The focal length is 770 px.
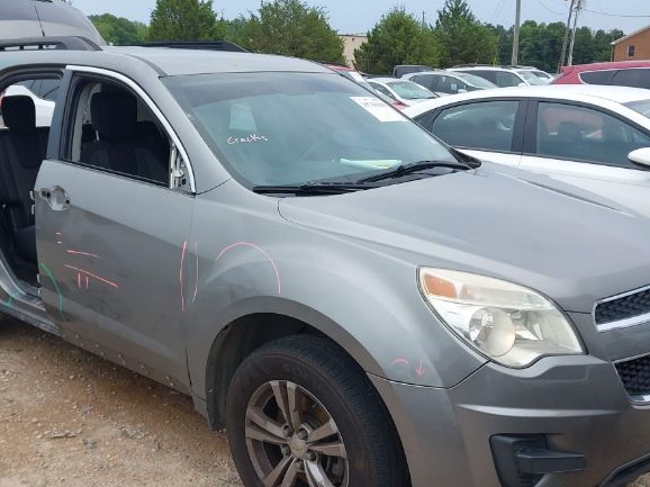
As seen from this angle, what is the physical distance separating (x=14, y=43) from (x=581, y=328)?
13.4 ft

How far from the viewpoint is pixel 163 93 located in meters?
3.35

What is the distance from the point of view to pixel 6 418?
3.86 meters

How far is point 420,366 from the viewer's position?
94.2 inches

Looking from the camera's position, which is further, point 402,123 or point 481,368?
point 402,123

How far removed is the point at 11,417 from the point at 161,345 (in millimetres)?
1223

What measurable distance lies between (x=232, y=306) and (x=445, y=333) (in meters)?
0.86

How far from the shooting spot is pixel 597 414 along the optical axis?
2.41 meters

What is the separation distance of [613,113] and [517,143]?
0.70 meters

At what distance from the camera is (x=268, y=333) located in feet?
10.0

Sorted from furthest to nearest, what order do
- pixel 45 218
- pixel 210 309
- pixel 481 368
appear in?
pixel 45 218, pixel 210 309, pixel 481 368

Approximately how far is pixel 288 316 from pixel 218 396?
0.60 m

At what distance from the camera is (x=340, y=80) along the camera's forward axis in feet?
13.6

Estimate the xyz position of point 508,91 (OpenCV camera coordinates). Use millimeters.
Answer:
(1440, -1192, 6254)

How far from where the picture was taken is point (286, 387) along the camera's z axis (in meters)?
2.76

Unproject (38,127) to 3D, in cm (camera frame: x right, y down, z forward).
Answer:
(-189, -77, 502)

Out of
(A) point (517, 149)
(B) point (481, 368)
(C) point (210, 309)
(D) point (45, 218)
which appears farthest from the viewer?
(A) point (517, 149)

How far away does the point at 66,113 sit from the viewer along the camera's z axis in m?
3.78

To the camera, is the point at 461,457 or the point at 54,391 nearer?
the point at 461,457

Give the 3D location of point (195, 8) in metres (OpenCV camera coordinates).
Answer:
(-4.87, -8.79, 28.97)

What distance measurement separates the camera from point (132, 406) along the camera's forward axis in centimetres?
402

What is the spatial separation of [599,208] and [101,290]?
2.19m

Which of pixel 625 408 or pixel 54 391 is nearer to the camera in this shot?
pixel 625 408
